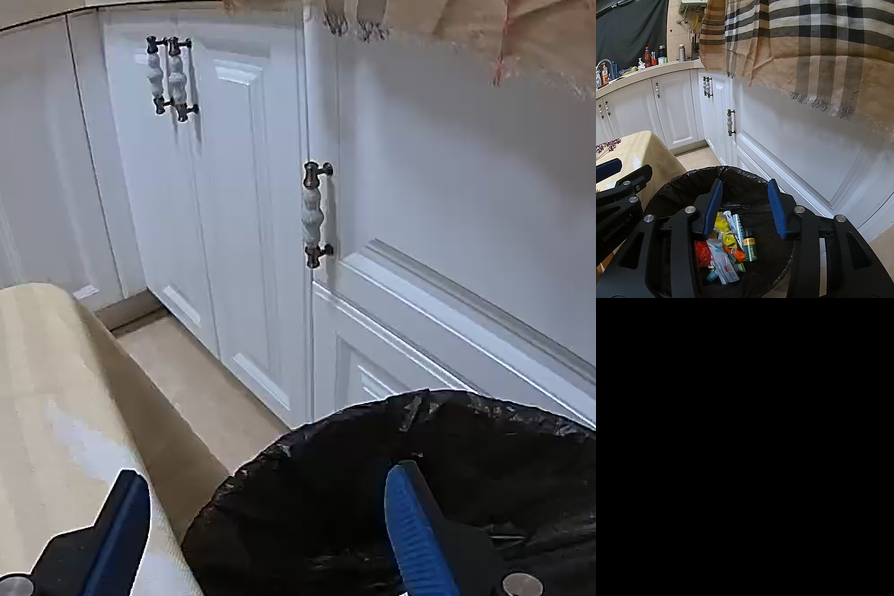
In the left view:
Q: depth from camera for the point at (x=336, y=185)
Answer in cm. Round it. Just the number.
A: 55
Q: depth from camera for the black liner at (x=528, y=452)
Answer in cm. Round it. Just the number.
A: 30
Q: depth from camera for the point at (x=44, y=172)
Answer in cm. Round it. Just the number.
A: 96
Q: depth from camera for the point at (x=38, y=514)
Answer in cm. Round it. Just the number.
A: 16
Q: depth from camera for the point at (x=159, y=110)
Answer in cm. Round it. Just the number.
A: 76
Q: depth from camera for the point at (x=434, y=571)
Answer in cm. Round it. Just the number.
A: 9
